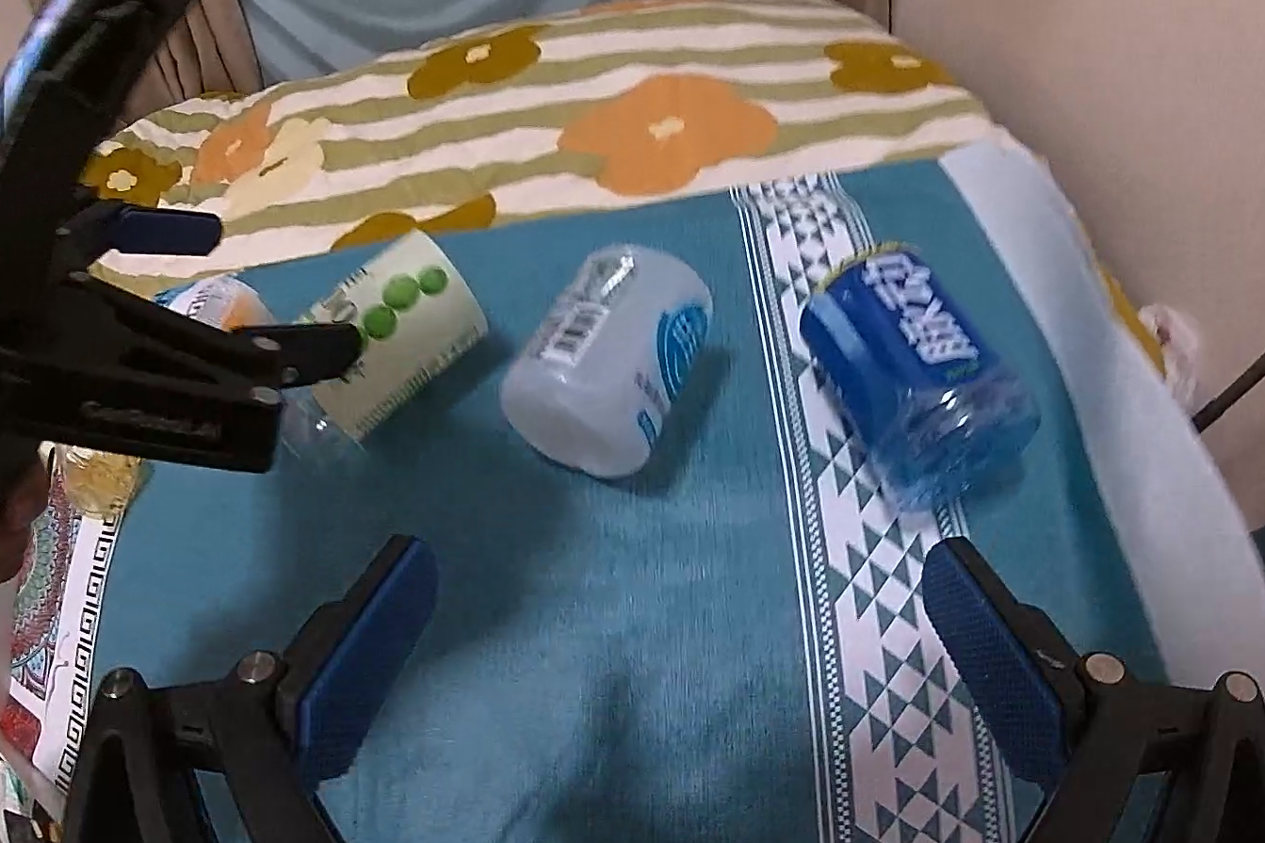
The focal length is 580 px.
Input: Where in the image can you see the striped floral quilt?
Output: (674, 133)
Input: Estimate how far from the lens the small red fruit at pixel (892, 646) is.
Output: Not in frame
